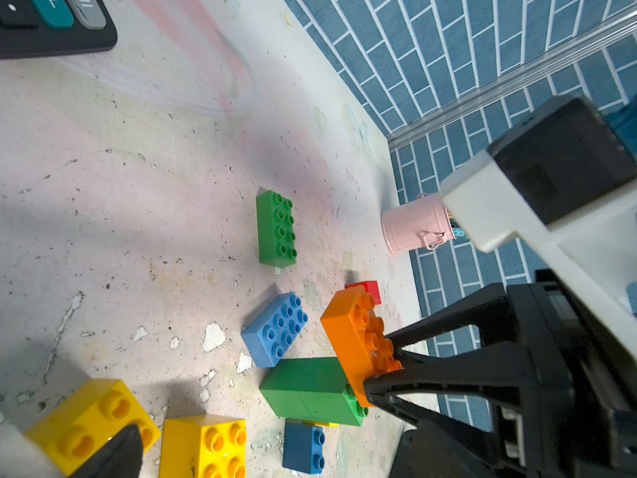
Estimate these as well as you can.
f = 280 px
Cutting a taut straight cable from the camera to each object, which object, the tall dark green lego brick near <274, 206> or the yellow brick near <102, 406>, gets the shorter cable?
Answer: the yellow brick
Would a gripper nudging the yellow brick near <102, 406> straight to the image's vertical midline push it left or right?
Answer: right
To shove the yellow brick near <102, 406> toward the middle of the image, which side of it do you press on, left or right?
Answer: left
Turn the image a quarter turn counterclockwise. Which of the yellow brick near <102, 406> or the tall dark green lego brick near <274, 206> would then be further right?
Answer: the yellow brick
